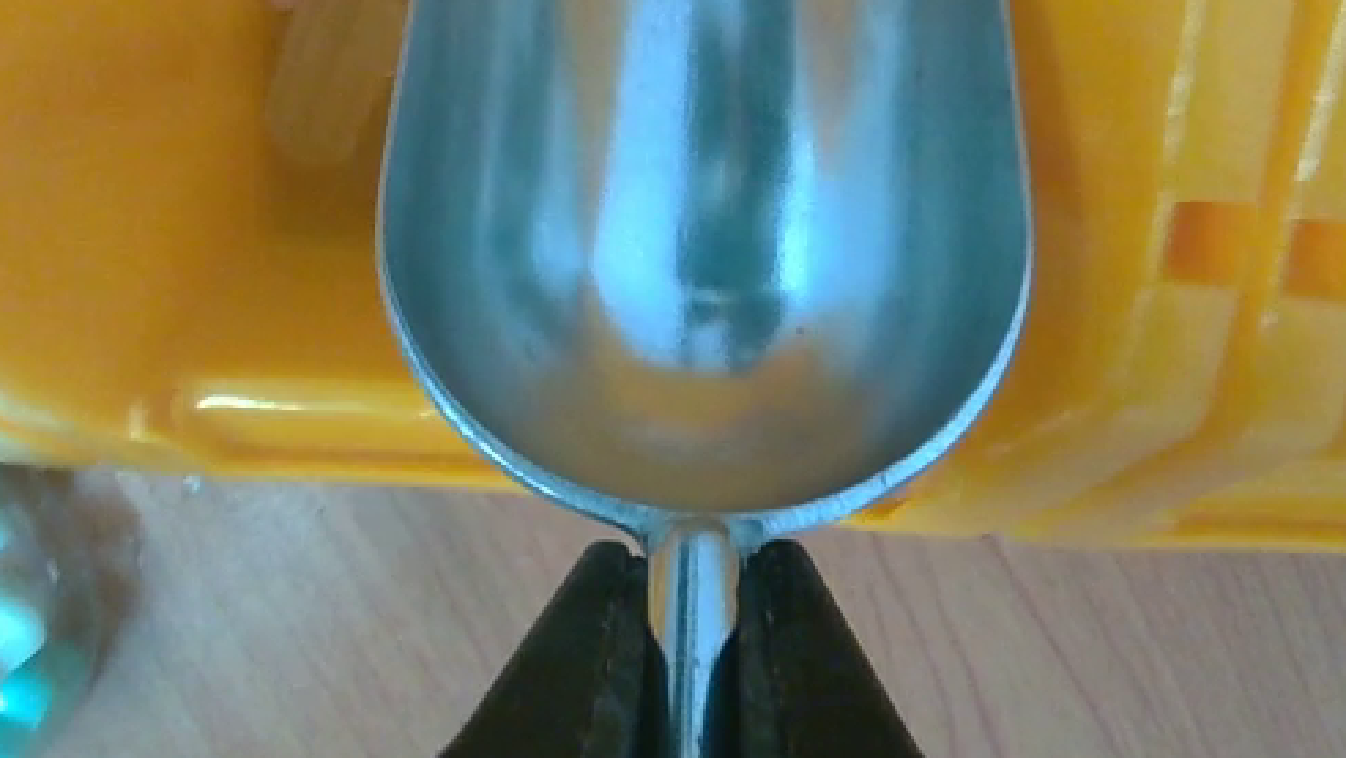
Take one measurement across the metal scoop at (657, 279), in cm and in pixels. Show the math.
Real size ≈ 5.5 cm
Edge pixels: (381, 254), (1021, 313)
Size in the image = √((1021 - 381)² + (313 - 254)²) = 643 px
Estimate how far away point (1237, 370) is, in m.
0.091
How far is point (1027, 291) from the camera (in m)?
0.093
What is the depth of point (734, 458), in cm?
9.1
